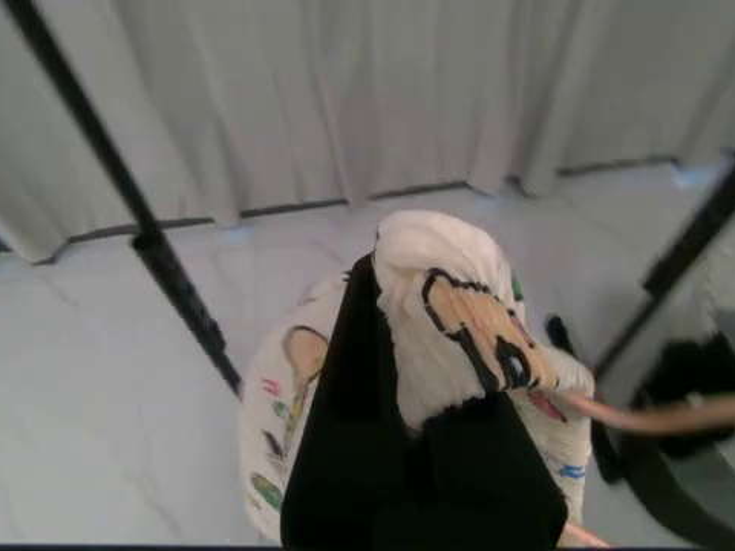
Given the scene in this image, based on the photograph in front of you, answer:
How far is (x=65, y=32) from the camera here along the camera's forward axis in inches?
40.29

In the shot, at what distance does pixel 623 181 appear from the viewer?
157.6 centimetres

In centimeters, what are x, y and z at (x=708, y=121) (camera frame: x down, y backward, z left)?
(-44.0, -144.7, -97.3)

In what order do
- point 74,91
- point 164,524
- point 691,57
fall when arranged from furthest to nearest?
point 691,57
point 164,524
point 74,91

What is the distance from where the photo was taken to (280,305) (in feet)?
4.426

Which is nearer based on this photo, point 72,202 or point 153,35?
point 153,35

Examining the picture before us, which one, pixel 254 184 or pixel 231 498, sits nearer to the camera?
pixel 231 498

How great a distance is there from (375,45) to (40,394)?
47.53 inches

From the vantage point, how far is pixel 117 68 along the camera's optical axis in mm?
1096

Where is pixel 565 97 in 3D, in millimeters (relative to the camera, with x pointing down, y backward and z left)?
(-440, -1243, -488)

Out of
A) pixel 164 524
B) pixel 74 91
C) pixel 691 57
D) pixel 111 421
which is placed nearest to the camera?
pixel 74 91

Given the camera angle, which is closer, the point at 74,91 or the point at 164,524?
the point at 74,91

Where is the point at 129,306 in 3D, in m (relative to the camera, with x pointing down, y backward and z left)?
(0.088, -1.358, 0.664)

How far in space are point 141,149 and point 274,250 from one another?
1.471 ft

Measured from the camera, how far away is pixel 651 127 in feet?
4.913

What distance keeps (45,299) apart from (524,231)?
1396 millimetres

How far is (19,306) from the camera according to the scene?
1362mm

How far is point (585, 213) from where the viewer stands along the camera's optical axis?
1509 millimetres

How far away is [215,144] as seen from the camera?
1.328 m

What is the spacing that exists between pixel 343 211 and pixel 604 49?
795 mm

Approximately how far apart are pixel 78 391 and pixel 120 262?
398 millimetres

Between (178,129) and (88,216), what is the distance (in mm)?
442

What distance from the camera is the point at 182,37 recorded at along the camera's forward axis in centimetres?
109.9
